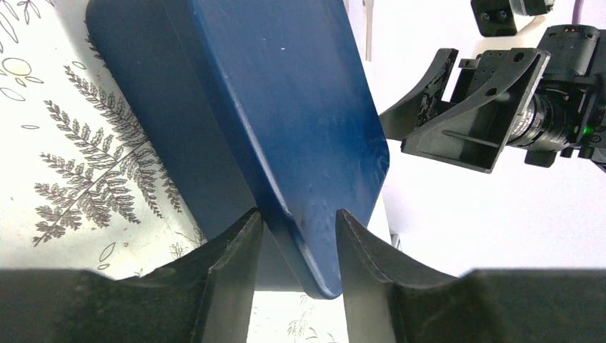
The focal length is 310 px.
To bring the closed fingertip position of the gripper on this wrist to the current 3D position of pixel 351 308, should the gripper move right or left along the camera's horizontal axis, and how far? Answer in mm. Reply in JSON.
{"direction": "right", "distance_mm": 17}

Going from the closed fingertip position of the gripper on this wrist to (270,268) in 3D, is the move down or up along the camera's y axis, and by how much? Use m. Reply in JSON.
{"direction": "down", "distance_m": 0.032}

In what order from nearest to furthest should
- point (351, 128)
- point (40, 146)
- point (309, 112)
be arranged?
point (40, 146) → point (309, 112) → point (351, 128)

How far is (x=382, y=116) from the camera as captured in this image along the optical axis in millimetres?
299

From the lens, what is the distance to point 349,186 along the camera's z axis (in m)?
0.201

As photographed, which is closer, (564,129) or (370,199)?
(370,199)

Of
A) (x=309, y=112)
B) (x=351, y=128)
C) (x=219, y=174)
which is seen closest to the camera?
(x=219, y=174)

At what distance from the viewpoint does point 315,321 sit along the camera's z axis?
11.45 inches

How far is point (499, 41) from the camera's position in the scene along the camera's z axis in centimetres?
28.4

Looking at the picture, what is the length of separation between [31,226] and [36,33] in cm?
7.4

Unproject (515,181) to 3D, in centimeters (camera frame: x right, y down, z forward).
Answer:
(39.2, 1.2, 56.5)

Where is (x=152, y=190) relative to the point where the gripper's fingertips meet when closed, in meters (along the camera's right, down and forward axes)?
(-0.074, -0.011, 0.005)

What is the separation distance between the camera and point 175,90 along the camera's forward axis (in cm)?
13.1

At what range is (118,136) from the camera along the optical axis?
0.141 m

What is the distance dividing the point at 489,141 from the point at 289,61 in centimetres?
18.6

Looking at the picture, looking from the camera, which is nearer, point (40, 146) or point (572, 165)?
point (40, 146)

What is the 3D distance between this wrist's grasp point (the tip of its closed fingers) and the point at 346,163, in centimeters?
6.7

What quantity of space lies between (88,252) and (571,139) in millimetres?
396

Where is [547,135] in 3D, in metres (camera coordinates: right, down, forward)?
(0.232, -0.038, 0.290)

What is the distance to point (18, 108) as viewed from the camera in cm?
11.0

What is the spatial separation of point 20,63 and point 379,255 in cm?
14.3

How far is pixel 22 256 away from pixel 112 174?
1.74 inches

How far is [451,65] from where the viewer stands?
0.993 feet

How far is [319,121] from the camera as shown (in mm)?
182

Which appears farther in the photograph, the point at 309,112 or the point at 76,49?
the point at 309,112

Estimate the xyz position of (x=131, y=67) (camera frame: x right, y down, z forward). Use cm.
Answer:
(-7.6, -4.7, 13.4)

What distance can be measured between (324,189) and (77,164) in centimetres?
11.5
